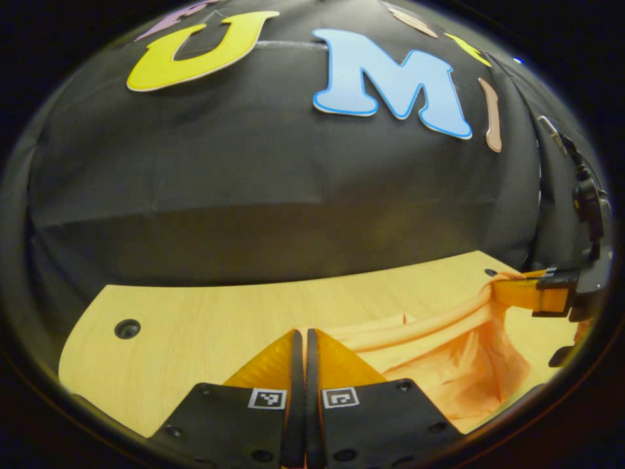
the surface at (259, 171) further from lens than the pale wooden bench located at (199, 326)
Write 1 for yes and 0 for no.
1
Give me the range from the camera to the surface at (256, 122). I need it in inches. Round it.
12 in
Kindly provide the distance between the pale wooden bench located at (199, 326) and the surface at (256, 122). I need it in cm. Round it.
40 cm
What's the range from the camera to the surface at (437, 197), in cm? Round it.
44 cm
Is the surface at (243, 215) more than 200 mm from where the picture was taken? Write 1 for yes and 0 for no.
1
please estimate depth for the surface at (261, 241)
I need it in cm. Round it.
37 cm
